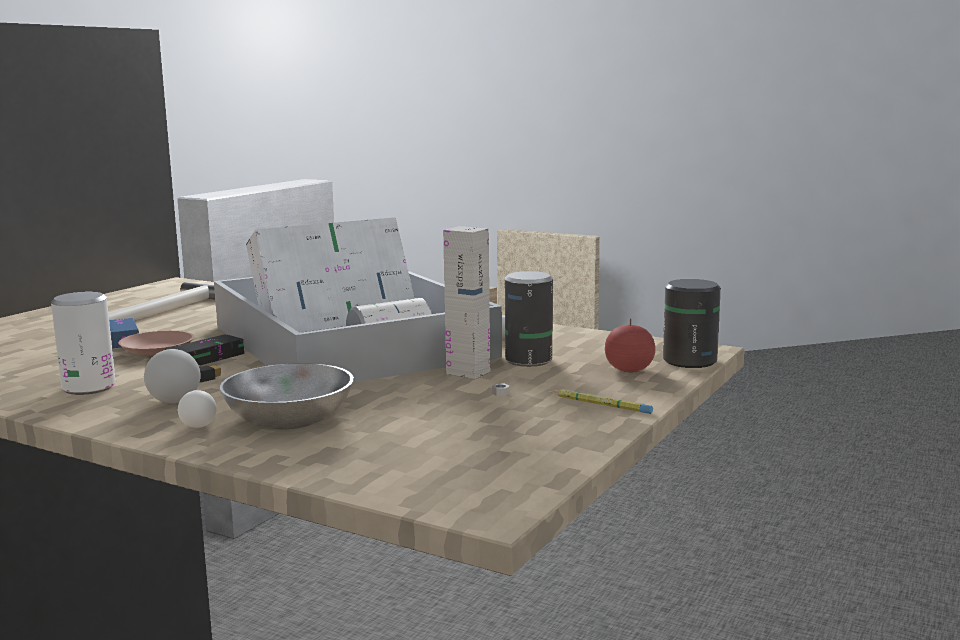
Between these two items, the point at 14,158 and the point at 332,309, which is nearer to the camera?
the point at 332,309

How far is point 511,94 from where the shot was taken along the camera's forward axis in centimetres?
397.0

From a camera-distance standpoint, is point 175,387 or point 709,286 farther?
point 709,286

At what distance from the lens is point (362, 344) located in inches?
50.37

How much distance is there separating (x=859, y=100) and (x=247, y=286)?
12.040 ft

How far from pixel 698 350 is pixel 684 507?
1719 millimetres

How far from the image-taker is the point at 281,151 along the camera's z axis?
12.326 ft

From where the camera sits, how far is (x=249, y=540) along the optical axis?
108.40 inches

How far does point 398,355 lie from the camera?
4.294 feet

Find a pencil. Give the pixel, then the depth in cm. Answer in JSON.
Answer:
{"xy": [604, 401], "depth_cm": 117.7}

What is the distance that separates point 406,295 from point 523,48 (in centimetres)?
266.9

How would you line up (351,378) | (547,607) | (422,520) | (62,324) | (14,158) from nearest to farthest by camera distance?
(422,520)
(351,378)
(62,324)
(14,158)
(547,607)

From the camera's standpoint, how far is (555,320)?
4.034m

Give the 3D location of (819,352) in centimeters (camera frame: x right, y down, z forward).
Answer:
(157.0, 15.0, 453.4)

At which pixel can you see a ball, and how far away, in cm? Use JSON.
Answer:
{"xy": [197, 409], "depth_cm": 110.2}

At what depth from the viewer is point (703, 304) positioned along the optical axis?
51.31 inches

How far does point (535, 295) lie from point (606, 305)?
3.032 meters

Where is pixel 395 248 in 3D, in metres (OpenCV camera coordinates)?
(-0.131, -0.111, 1.521)

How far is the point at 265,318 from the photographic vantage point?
134.0cm
